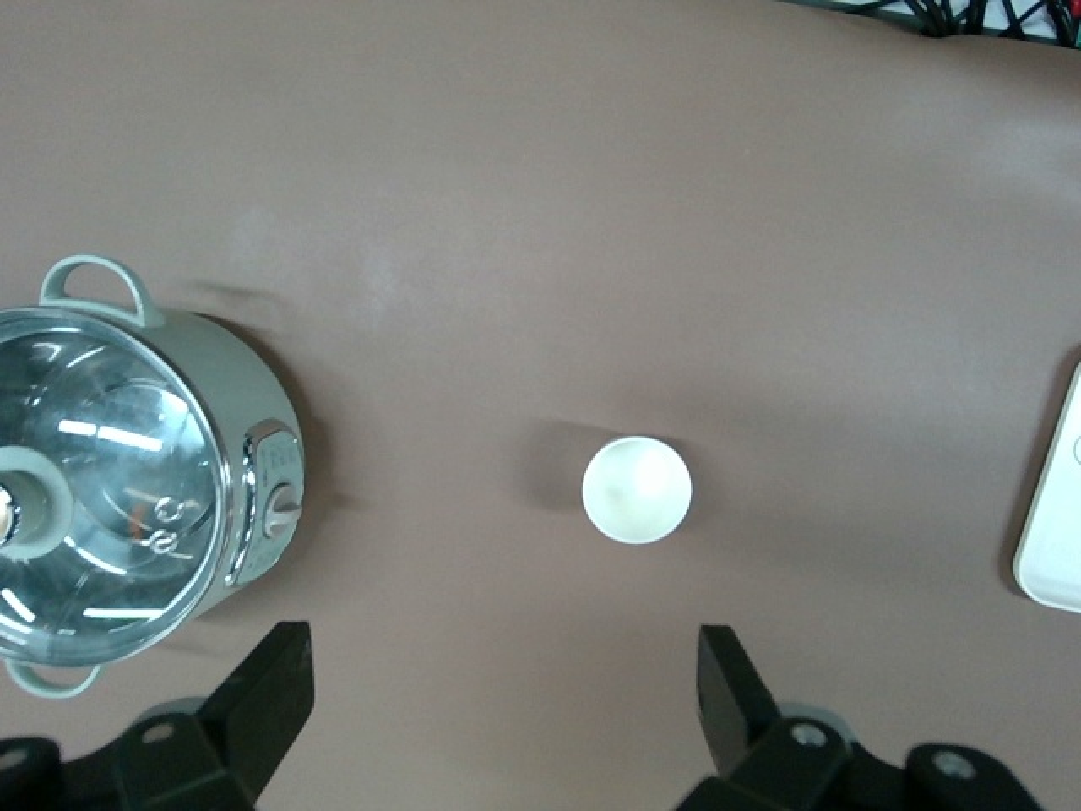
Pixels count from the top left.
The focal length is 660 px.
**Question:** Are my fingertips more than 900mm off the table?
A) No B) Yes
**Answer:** A

